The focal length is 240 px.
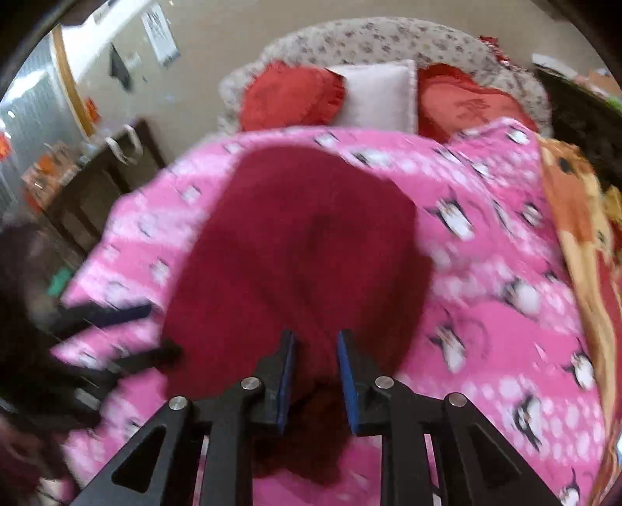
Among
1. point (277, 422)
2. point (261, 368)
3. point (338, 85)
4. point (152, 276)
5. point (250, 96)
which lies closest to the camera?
point (277, 422)

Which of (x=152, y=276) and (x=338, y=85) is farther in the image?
(x=338, y=85)

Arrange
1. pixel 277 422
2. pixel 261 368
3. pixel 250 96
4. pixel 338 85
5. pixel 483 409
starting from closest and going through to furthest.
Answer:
pixel 277 422, pixel 261 368, pixel 483 409, pixel 338 85, pixel 250 96

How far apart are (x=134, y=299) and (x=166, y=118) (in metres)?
1.602

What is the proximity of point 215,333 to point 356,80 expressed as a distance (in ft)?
2.419

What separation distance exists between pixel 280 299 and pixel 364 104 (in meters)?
0.652

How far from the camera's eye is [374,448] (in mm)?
129

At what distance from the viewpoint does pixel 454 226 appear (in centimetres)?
20.3

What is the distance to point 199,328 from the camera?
136 mm

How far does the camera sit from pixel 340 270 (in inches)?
5.63

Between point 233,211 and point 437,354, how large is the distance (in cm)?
19.5

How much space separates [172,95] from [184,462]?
1.770 metres

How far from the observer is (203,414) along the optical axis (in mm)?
57

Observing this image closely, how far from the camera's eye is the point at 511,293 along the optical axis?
16.2 cm

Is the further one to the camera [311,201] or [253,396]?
[311,201]

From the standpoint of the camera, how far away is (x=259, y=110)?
0.662 m

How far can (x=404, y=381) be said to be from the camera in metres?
0.148

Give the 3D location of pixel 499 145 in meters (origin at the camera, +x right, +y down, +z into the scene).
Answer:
(0.306, -0.187, 0.275)

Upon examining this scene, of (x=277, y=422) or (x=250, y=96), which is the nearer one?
(x=277, y=422)

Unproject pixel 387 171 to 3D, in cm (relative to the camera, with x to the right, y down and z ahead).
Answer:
(8.4, -9.2, 24.8)

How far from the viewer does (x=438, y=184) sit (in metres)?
0.223

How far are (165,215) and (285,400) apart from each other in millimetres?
388

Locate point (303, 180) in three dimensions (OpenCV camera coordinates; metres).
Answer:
(-0.006, -0.054, 0.173)
